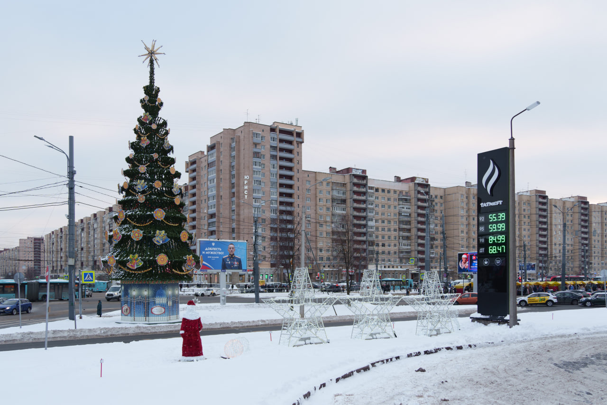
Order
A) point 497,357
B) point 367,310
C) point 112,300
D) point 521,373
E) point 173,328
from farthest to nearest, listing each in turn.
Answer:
point 112,300 > point 173,328 > point 367,310 > point 497,357 > point 521,373

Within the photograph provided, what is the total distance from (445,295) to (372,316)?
12.2ft

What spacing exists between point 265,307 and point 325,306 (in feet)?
67.3

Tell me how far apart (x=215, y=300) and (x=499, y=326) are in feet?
118

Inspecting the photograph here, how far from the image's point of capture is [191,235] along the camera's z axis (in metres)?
27.1

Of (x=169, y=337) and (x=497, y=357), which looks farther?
(x=169, y=337)

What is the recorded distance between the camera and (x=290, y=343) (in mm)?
15656

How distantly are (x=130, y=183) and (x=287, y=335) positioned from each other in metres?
12.9

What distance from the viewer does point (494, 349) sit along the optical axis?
15234 millimetres

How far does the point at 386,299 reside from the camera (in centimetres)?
4147

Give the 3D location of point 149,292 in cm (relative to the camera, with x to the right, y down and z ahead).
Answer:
(-818, 475, 2472)

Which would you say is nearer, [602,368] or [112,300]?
[602,368]

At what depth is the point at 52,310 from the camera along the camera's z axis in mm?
38812

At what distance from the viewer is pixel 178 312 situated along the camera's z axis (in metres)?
25.9

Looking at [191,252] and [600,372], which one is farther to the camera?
[191,252]

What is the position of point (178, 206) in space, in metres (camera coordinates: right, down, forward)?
(-7.04, 0.21, 26.28)

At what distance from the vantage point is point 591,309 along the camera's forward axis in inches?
1178

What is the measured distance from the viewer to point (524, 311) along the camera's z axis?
112ft

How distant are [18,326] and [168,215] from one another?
9926mm

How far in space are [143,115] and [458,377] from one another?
2124 centimetres

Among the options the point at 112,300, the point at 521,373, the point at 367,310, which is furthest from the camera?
the point at 112,300

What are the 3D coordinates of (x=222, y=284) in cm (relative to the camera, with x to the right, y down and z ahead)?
(-639, 645, 3666)

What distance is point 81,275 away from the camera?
28.2 m
